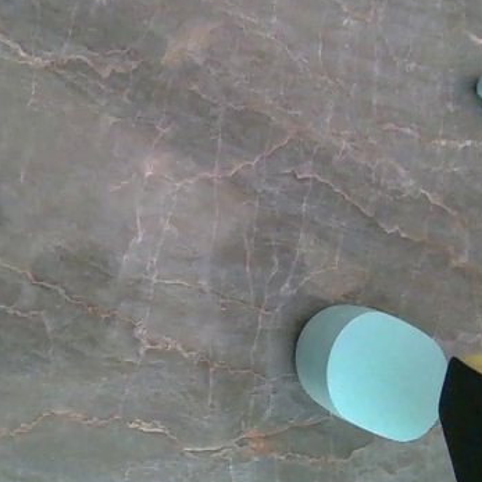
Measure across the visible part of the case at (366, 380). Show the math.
True span ≈ 3.9 cm
Edge pixels: (350, 423), (392, 317)
Span in the image = √((392 − 350)² + (423 − 317)²) = 114 px
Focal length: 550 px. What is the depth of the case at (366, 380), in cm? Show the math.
Distance from the camera = focal length × true span ÷ span in the image = 550 × 3.9 ÷ 114 = 18.8 cm
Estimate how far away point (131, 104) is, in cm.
18.3
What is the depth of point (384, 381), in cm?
19.1
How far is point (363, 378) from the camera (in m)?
0.188
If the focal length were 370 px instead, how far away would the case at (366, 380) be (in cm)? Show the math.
Distance from the camera = focal length × true span ÷ span in the image = 370 × 3.9 ÷ 114 = 12.7 cm
